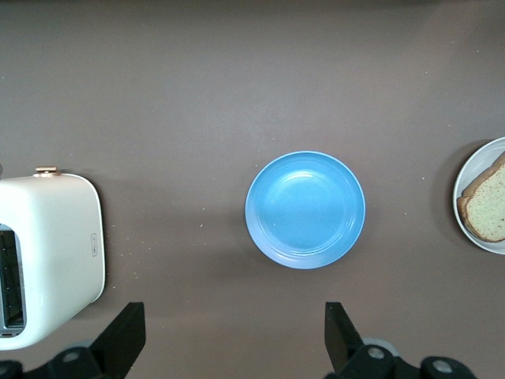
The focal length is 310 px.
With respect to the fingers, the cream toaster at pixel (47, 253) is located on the left.
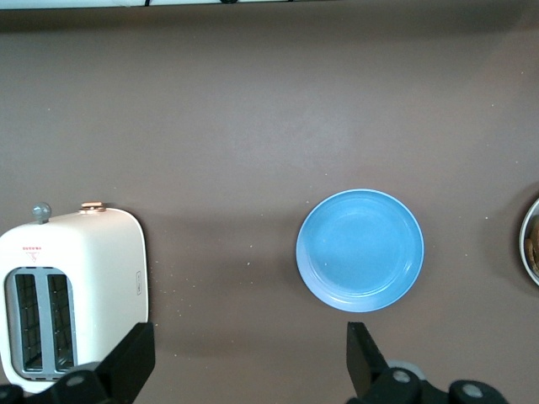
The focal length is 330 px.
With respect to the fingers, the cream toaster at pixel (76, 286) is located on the left.
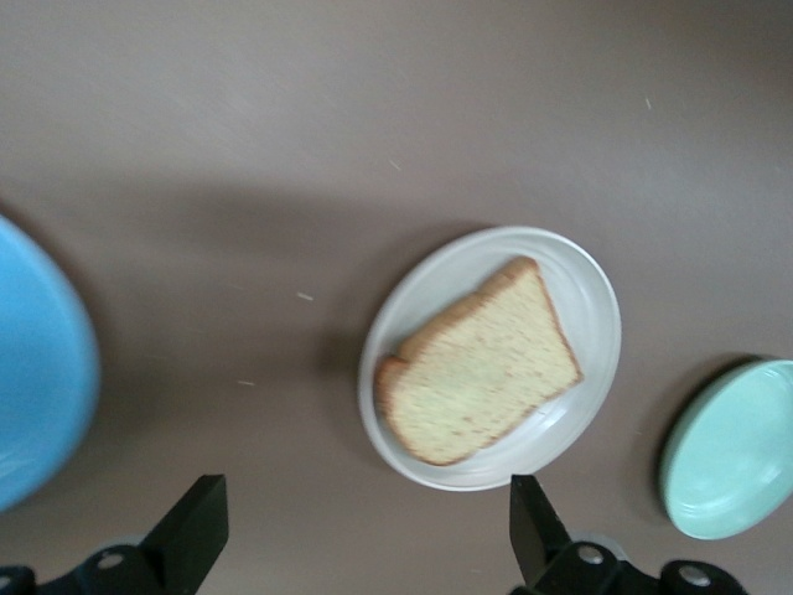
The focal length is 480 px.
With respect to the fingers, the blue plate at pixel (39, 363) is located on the left.
